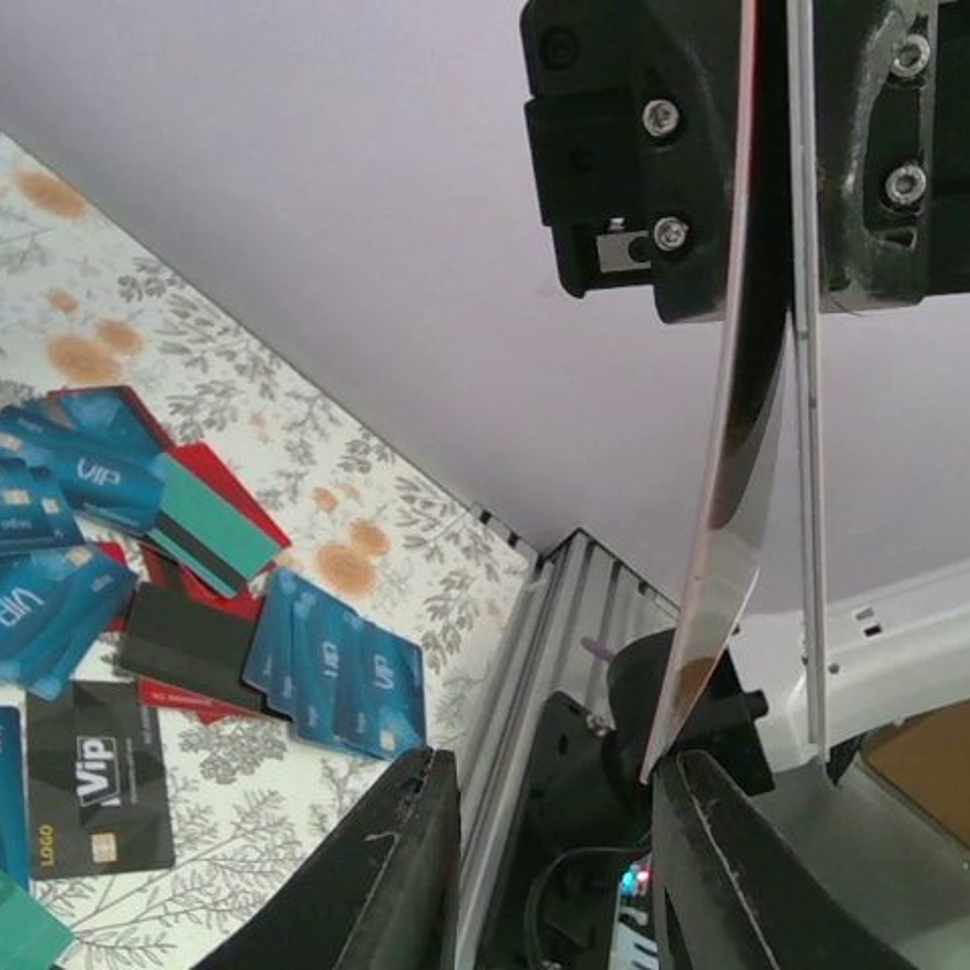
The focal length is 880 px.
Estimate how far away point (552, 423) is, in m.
0.727
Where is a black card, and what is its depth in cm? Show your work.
Pixel: (93, 738)
Opposite edges: (29, 781), (164, 775)
Apparent span = √((164 - 29)² + (781 - 775)²) = 135 px
Physical span ≈ 5.1 cm
Distance = focal length × physical span / apparent span = 880 × 5.1 / 135 = 33.2 cm
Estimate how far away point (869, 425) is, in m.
0.680
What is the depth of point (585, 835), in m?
0.453
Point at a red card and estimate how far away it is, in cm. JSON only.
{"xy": [160, 696], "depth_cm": 39.3}
